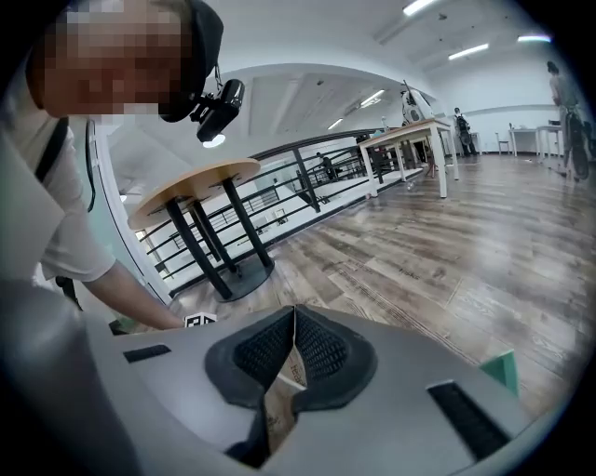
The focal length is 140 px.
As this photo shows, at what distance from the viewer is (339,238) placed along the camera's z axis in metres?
1.12

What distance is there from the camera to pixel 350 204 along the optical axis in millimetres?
1824

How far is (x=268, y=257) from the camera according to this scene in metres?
1.15

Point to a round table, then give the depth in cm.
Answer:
(191,181), 53.7 cm

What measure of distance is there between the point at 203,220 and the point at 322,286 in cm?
112.5

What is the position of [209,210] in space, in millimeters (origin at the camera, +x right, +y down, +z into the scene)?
(-4069, -1185, 6115)

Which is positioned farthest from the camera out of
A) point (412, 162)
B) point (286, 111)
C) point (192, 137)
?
point (286, 111)

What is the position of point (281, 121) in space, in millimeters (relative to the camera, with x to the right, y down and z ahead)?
(-624, -5257, 5459)

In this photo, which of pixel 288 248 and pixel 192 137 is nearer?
pixel 288 248

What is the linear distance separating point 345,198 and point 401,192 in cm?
78.5

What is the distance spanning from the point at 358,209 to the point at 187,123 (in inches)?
213.94

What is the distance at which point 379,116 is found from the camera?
4790mm

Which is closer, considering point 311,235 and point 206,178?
point 206,178

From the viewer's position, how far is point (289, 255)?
3.880 feet

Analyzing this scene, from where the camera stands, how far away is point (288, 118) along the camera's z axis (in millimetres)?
5336

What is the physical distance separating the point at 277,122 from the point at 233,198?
660.7 centimetres

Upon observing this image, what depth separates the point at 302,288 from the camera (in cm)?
74.5

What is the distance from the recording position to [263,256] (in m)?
1.12
